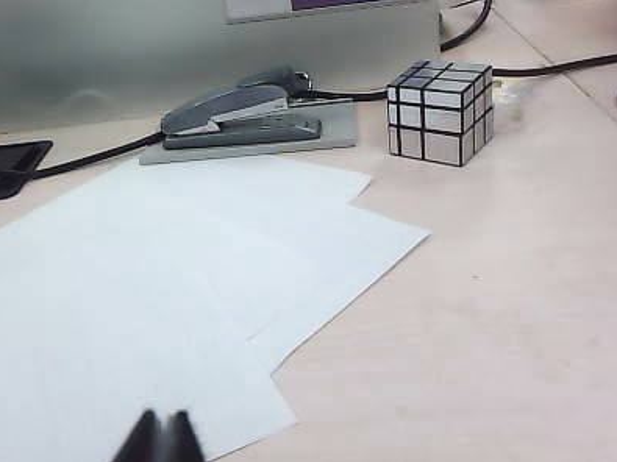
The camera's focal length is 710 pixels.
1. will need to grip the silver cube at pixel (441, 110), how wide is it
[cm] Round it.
8
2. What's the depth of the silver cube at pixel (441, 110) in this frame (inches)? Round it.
20
